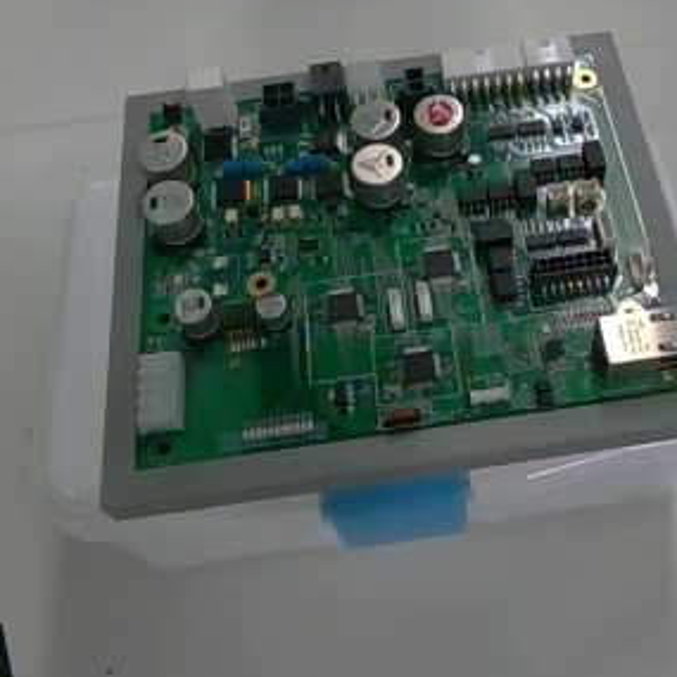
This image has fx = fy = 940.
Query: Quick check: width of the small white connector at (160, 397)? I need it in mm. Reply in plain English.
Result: About 15 mm, judging by the image.
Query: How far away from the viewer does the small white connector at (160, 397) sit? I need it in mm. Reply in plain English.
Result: The depth is 284 mm.
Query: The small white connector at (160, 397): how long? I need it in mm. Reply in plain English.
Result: My estimate is 24 mm.
